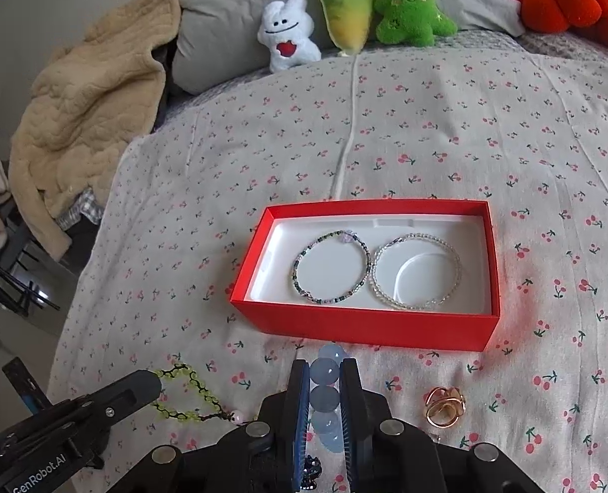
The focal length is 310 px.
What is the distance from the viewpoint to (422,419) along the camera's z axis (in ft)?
0.559

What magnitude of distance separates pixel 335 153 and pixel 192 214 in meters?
0.212

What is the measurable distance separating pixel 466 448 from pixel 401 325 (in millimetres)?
95

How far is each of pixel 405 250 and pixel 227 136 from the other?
0.388 metres

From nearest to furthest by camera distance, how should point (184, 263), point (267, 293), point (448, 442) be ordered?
point (448, 442), point (267, 293), point (184, 263)

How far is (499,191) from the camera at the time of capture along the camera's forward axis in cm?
25.0

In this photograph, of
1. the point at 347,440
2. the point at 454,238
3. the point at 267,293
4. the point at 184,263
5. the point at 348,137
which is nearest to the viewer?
the point at 347,440

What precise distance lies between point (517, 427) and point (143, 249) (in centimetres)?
48.9

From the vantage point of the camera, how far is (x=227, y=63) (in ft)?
2.298

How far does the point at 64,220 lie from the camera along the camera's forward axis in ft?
3.033

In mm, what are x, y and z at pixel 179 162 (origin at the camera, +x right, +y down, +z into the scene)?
(-237, -165, 543)

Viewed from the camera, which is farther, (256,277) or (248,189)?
(248,189)

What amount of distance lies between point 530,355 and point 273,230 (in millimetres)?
225

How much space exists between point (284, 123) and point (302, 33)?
1.007 feet

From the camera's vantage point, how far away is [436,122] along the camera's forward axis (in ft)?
1.095

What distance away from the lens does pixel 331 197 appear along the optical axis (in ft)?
1.051

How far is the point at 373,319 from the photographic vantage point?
0.592 ft

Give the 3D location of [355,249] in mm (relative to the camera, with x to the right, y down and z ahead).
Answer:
(39, 2, 235)

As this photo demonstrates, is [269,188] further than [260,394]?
Yes

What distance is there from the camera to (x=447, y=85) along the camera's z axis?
345mm

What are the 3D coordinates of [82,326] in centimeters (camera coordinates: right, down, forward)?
(-40.2, 12.5, 43.8)

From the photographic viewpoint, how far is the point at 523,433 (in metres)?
0.132

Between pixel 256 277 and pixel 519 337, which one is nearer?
pixel 519 337
